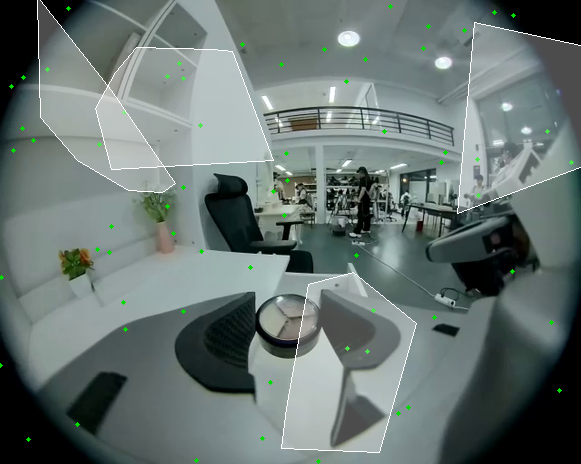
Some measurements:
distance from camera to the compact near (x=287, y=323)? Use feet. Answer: 0.3
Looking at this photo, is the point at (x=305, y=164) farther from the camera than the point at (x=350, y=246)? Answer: yes
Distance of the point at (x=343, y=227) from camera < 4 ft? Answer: no
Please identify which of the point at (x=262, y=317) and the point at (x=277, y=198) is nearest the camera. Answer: point at (x=262, y=317)
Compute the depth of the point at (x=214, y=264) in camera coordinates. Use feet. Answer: 1.3
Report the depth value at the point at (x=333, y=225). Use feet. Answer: 9.8
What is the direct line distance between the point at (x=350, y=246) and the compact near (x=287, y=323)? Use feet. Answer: 8.6
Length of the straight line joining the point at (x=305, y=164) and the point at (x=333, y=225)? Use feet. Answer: 8.3
